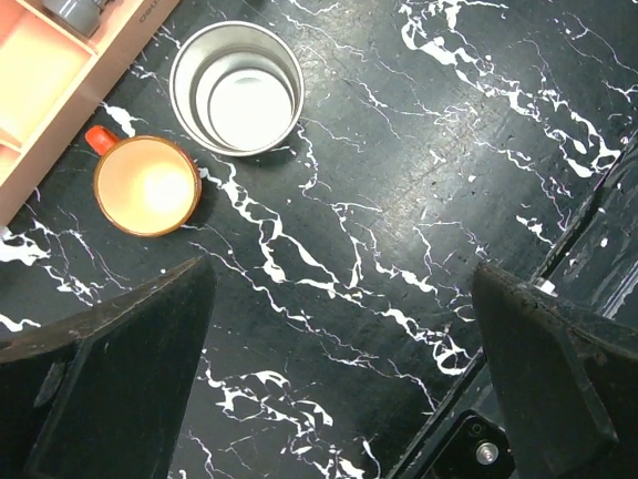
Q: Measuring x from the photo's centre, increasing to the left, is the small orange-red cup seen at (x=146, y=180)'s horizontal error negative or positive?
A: positive
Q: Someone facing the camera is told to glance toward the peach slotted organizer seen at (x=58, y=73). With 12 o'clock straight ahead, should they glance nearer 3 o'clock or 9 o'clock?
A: 3 o'clock
